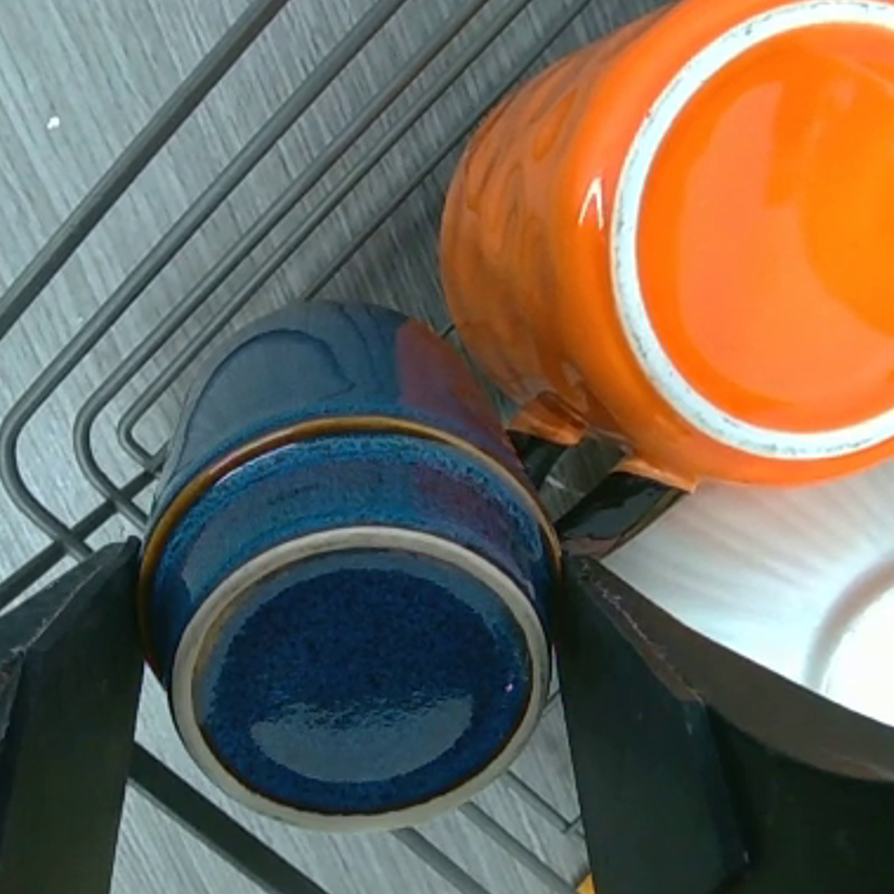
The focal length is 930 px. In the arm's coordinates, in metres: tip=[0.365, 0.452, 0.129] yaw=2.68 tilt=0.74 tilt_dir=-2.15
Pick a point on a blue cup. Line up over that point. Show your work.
Blue cup: at (352, 550)
Going straight down, the gripper lands at: (356, 567)
Offset right in the picture: about -0.004 m
Offset up in the picture: about 0.010 m
Picture right, in the arm's axes = (cos(yaw), sin(yaw)) = (cos(2.68), sin(2.68)) = (-0.895, 0.445)
Picture up, in the arm's axes = (-sin(yaw), cos(yaw)) = (-0.445, -0.895)
Move = offset right * picture right + offset up * picture up = -0.004 * (-0.895, 0.445) + 0.010 * (-0.445, -0.895) = (-0.001, -0.011) m
Target = tip + move = (0.365, 0.452) + (-0.001, -0.011) = (0.364, 0.441) m
Length of the move = sqrt((-0.001)^2 + (-0.011)^2) = 0.011 m
Already lined up (within 0.02 m)? 0.011 < 0.02, so yes
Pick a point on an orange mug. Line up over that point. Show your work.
Orange mug: at (739, 244)
Going straight down, the gripper lands at: (356, 567)
Offset right in the picture: about 0.057 m
Offset up in the picture: about 0.052 m
Picture right, in the arm's axes = (cos(yaw), sin(yaw)) = (cos(2.68), sin(2.68)) = (-0.895, 0.445)
Picture up, in the arm's axes = (-sin(yaw), cos(yaw)) = (-0.445, -0.895)
Move = offset right * picture right + offset up * picture up = 0.057 * (-0.895, 0.445) + 0.052 * (-0.445, -0.895) = (-0.074, -0.021) m
Target = tip + move = (0.365, 0.452) + (-0.074, -0.021) = (0.291, 0.431) m
Length of the move = sqrt((-0.074)^2 + (-0.021)^2) = 0.077 m
Already lined up (within 0.02 m)? 0.077 >= 0.02, so no
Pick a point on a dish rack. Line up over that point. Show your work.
Dish rack: at (494, 34)
Going straight down, the gripper lands at: (356, 567)
Offset right in the picture: about 0.042 m
Offset up in the picture: about 0.113 m
Picture right, in the arm's axes = (cos(yaw), sin(yaw)) = (cos(2.68), sin(2.68)) = (-0.895, 0.445)
Picture up, in the arm's axes = (-sin(yaw), cos(yaw)) = (-0.445, -0.895)
Move = offset right * picture right + offset up * picture up = 0.042 * (-0.895, 0.445) + 0.113 * (-0.445, -0.895) = (-0.088, -0.082) m
Target = tip + move = (0.365, 0.452) + (-0.088, -0.082) = (0.277, 0.370) m
Length of the move = sqrt((-0.088)^2 + (-0.082)^2) = 0.120 m
Already lined up (within 0.02 m)? 0.120 >= 0.02, so no
